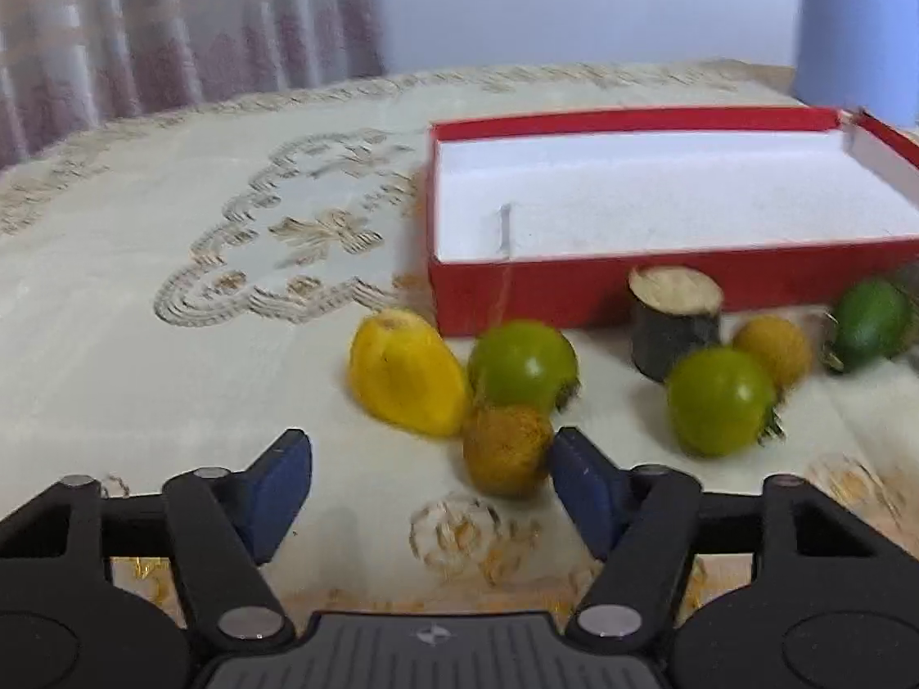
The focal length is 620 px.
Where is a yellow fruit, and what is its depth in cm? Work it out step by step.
Location: (403, 373)
Opposite edges: (351, 350), (469, 392)
Span in pixels = √((469 − 351)² + (392 − 350)²) = 125 px
True span ≈ 4.1 cm
Distance = focal length × true span / span in pixels = 620 × 4.1 / 125 = 20.3 cm
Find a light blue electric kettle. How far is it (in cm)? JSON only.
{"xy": [871, 48], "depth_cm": 43.2}
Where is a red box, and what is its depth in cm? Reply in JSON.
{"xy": [466, 299], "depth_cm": 23.5}
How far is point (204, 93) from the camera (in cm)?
100.2
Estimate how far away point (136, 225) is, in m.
0.391
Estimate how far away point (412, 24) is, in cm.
133.0
